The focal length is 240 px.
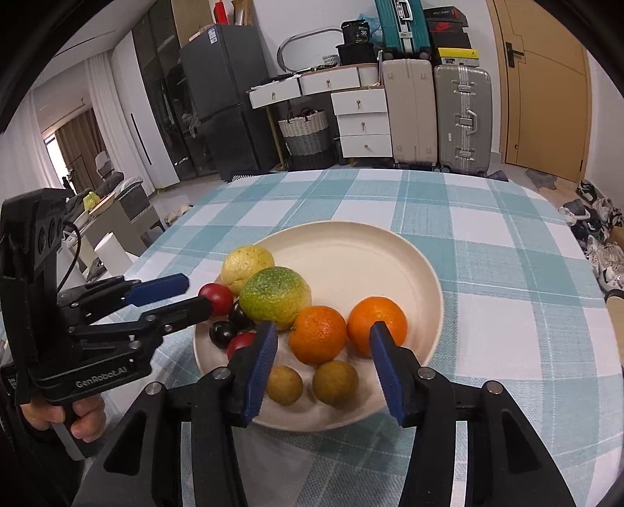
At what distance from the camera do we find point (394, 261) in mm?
208

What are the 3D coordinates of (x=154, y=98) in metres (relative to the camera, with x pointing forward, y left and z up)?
(1.541, 1.794, 1.819)

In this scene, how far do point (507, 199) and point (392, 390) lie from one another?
0.35m

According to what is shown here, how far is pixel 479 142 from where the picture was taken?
103.0 centimetres

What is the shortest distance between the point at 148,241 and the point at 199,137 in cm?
118.8

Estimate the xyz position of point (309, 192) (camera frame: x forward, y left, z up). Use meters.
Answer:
(0.373, 0.023, 0.126)

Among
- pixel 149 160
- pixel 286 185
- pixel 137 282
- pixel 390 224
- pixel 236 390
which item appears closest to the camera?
pixel 236 390

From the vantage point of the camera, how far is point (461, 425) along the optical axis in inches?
4.29

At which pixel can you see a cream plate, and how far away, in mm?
(410, 250), 194 mm

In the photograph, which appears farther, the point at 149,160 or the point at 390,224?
the point at 149,160

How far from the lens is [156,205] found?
7.475 feet

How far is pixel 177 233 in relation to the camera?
38.1 centimetres

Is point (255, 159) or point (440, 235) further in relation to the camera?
point (255, 159)

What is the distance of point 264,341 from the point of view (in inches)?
3.86

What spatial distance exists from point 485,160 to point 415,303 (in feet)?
4.79

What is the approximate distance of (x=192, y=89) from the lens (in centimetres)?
135.9

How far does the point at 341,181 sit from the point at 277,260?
0.687ft

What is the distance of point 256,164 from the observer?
69.89 inches
